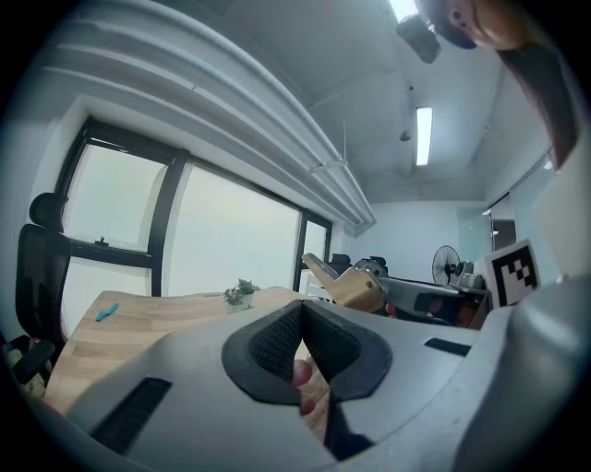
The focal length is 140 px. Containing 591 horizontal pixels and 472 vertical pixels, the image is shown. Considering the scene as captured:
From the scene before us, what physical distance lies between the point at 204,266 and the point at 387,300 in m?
1.387

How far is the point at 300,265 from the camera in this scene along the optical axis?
203.5 cm

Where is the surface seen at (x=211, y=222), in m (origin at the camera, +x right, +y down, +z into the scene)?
(-0.791, -0.110, 1.168)

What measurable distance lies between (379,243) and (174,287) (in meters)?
3.625

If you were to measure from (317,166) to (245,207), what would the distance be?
87.2 centimetres

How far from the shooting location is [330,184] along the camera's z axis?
168.7cm

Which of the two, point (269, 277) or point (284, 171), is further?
point (269, 277)

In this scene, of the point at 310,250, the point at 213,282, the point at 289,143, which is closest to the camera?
the point at 289,143

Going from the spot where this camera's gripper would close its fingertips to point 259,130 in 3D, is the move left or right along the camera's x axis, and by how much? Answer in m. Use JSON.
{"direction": "left", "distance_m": 0.317}

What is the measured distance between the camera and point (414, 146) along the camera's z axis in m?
1.889

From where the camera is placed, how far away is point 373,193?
10.657ft

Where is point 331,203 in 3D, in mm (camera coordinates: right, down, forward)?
(548, -514, 2222)

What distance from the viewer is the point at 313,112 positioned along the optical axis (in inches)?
66.48

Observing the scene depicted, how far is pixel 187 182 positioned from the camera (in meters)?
0.976

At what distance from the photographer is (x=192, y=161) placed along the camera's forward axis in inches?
37.09

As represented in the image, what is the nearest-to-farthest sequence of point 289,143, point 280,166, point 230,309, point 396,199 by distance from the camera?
point 230,309 → point 289,143 → point 280,166 → point 396,199

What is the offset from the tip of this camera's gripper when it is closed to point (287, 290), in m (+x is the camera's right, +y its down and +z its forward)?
(-0.101, 0.478, 1.142)

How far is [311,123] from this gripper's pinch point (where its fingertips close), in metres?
1.122

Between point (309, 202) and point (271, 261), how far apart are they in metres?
0.925

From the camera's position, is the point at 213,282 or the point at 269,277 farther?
the point at 269,277

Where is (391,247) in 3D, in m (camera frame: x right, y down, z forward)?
(2.141, 0.298, 2.809)

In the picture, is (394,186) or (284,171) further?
(394,186)

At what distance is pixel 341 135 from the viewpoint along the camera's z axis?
2158mm

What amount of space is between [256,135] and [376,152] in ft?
8.332

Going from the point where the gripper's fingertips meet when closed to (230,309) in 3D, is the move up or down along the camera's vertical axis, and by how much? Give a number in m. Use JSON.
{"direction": "down", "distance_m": 0.335}

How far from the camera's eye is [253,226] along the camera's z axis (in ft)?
4.996

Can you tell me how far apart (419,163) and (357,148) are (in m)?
1.207
